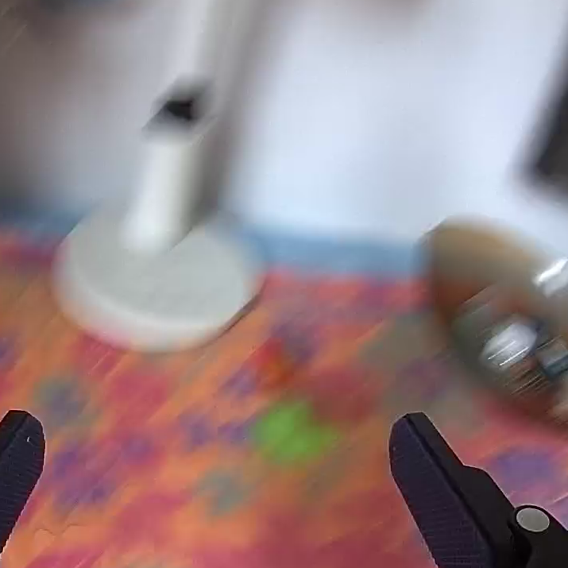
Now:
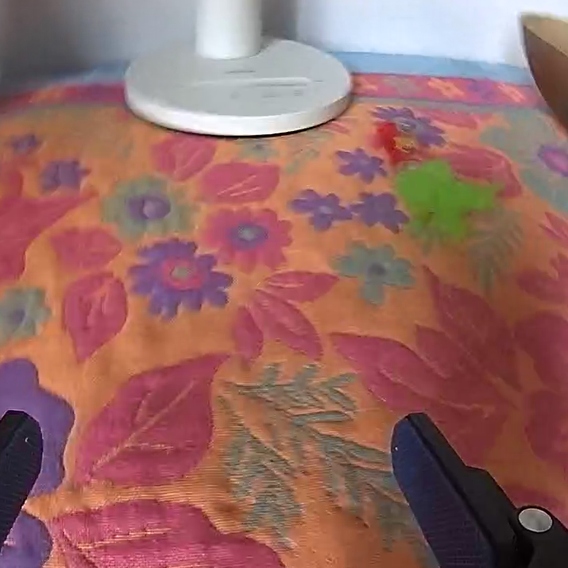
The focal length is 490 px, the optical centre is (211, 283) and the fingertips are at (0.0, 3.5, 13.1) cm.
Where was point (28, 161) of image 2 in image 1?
out of view
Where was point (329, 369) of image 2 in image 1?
[172, 566]
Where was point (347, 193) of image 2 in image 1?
[218, 415]
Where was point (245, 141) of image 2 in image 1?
[148, 351]
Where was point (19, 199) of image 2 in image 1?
out of view
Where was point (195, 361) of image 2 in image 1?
[85, 547]
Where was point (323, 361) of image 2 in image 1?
[170, 560]
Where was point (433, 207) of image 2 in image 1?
[285, 436]
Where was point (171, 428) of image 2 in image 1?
out of view
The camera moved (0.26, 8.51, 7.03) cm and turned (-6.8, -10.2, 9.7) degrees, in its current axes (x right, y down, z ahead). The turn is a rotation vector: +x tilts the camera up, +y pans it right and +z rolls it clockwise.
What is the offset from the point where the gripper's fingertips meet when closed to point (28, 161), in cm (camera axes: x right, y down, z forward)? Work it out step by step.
Same point in image 1: out of view, so can't triangulate
Depth by eye ≈ 25.5 cm
Right of the camera ≈ -10.2 cm
Down from the camera ≈ -6.8 cm
From the fingertips = (right, down, depth) − fingertips = (-10.2, -6.8, 25.5) − (0.0, 3.5, 13.1) = (-10.2, -10.3, 12.4) cm
Between the fingers? no
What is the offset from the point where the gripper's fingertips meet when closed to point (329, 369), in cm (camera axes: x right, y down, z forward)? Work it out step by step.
Same point in image 1: (172, 566)
Lens distortion: too large to triangulate
Depth by eye ≈ 16.0 cm
Right of the camera ≈ 4.0 cm
Down from the camera ≈ 2.9 cm
From the fingertips = (right, down, depth) − fingertips = (4.0, 2.9, 16.0) − (0.0, 3.5, 13.1) = (4.0, -0.6, 2.9) cm
Between the fingers? no
